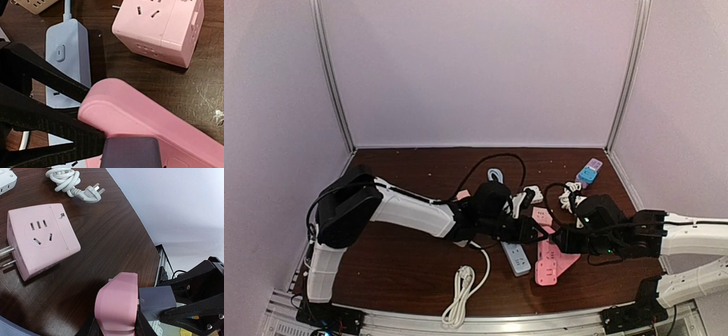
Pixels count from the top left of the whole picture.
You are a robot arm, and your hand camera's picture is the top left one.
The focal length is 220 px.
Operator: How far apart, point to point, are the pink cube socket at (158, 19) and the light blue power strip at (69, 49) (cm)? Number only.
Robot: 10.5
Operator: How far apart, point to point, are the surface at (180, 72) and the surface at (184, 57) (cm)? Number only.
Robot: 3.6
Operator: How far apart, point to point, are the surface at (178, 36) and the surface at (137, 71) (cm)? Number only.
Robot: 7.8
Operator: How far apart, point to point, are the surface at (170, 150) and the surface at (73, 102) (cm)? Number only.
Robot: 11.8
